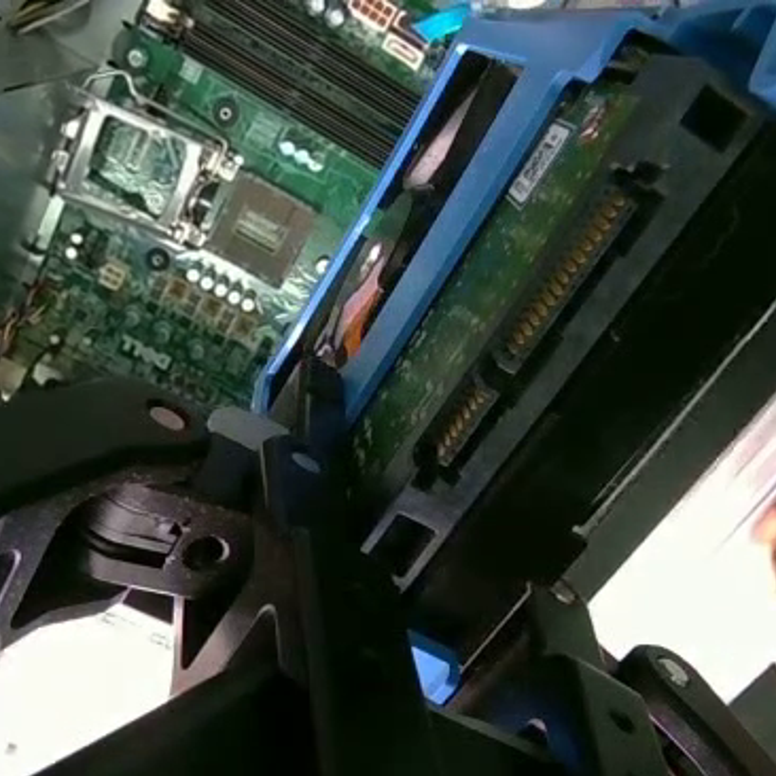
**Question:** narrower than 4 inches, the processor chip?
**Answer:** Yes.

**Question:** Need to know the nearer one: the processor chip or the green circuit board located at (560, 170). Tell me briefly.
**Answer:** The green circuit board is closest.

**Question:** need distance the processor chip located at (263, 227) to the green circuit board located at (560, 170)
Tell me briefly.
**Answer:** roughly 11.8 inches

